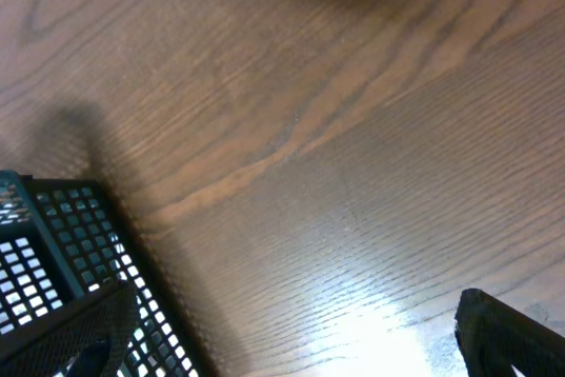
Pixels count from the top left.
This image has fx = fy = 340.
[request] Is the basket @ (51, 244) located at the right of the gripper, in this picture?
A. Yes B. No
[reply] B.
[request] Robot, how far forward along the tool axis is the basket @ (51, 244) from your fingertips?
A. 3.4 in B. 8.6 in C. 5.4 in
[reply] C.
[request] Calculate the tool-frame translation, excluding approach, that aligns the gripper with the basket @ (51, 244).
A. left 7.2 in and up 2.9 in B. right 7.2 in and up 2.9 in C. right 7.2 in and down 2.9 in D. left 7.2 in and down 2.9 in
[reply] D.
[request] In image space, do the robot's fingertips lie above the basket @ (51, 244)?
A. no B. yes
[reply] A.
